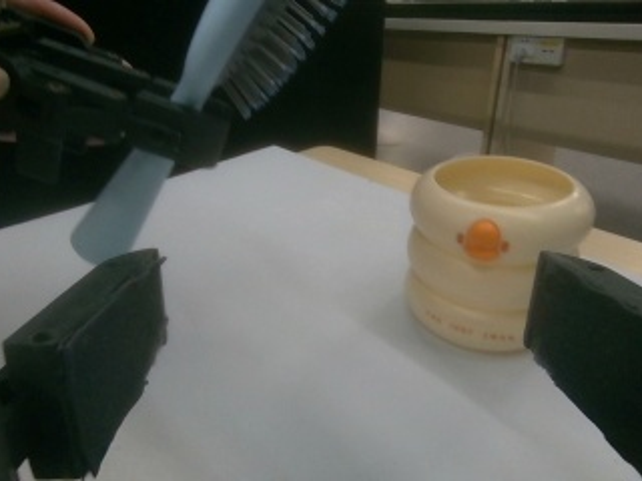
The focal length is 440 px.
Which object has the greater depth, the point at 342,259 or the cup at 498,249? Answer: The point at 342,259 is deeper.
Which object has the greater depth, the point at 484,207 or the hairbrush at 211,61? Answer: The point at 484,207 is deeper.
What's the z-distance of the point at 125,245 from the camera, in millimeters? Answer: About 216 mm from the camera.
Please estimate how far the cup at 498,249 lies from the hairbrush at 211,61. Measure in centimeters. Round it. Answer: Just about 17 cm.
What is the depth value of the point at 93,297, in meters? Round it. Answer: Roughly 0.07 m.
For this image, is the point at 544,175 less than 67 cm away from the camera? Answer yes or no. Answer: Yes.
